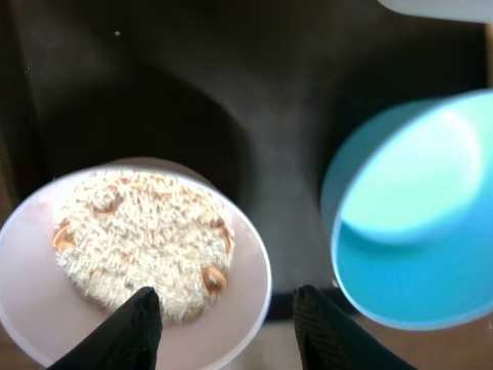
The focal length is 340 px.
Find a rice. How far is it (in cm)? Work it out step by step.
Position in the image: (144, 235)
Opposite edges: (58, 221), (229, 266)
Span in pixels = sqrt((229 - 58)^2 + (266 - 221)^2) = 177 px
True span: about 9.0 cm
Distance from the camera = focal length * true span / span in pixels = 340 * 9.0 / 177 = 17.3 cm
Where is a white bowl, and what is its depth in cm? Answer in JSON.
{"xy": [48, 317], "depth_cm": 16.7}
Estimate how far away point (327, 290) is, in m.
0.217
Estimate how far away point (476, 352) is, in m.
0.258
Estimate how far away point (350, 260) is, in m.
0.184
